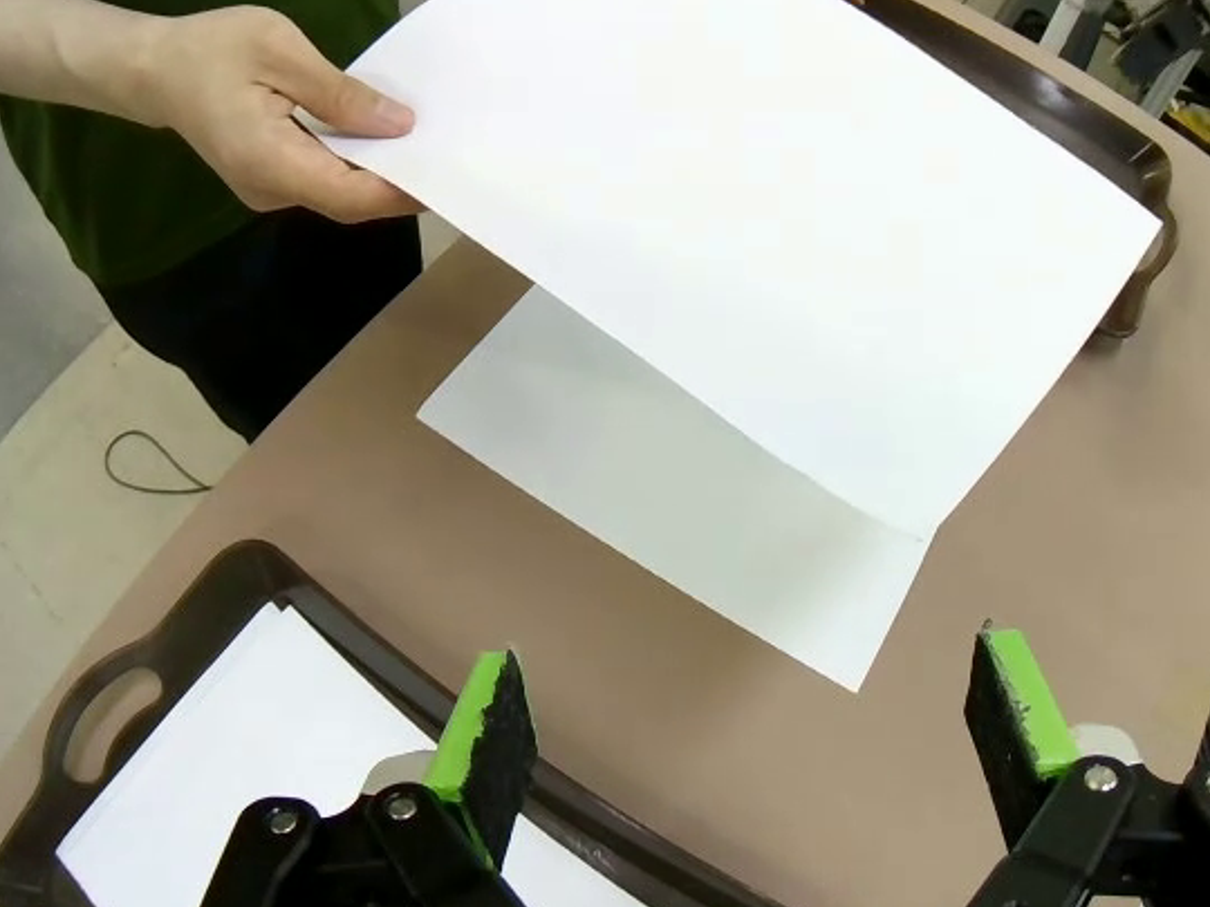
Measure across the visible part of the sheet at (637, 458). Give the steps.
Physical size ≈ 29.6 cm
Endpoints: (473, 351), (891, 624)
Size in the image = √((891 − 473)² + (624 − 351)²) = 499 px
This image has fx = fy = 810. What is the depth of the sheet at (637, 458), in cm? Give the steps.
Depth = focal length × physical size / size in the image = 810 × 29.6 / 499 = 48.0 cm
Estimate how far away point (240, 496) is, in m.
0.411
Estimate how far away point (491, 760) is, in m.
0.119
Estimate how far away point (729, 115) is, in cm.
32.5
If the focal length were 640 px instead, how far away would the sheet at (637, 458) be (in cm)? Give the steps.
Depth = focal length × physical size / size in the image = 640 × 29.6 / 499 = 38.0 cm
